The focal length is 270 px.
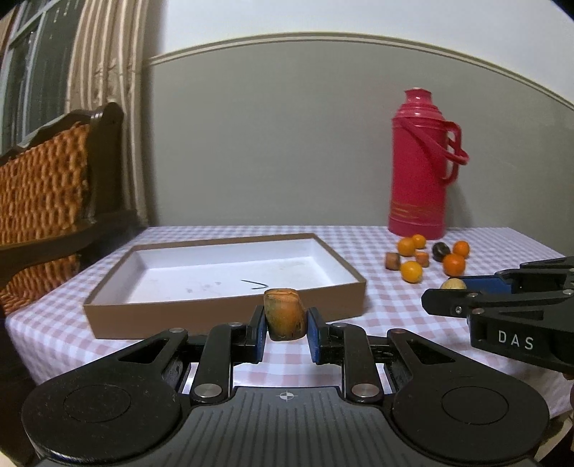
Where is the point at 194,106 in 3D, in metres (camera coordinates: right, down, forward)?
(-0.266, -0.407, 0.671)

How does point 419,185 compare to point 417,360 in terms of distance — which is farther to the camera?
point 419,185

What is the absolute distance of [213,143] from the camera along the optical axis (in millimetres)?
703

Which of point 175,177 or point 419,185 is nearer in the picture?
point 419,185

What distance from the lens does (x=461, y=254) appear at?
0.446 m

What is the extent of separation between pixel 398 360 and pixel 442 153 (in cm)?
53.3

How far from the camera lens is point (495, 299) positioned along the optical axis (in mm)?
117

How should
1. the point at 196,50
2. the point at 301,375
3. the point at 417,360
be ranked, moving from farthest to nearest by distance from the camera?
the point at 196,50 → the point at 301,375 → the point at 417,360

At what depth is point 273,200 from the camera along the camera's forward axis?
74.1 centimetres

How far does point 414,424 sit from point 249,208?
737 millimetres

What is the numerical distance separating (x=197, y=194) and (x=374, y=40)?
0.695m

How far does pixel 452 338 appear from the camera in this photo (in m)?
0.241

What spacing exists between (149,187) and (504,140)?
116.4 centimetres

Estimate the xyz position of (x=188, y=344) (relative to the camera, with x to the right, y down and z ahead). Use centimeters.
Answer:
(-3.7, 3.6, 9.1)

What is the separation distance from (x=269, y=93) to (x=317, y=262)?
0.498 meters

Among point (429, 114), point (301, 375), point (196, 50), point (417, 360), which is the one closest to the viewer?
point (417, 360)

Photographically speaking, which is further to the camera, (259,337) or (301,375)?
(301,375)

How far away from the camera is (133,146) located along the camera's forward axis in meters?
0.662

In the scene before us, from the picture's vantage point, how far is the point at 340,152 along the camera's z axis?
26.94 inches

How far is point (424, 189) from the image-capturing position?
54.5 cm

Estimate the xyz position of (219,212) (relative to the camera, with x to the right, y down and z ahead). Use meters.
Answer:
(-0.196, -0.100, 0.765)

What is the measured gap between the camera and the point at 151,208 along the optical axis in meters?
0.779

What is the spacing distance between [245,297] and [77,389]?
8.49 inches
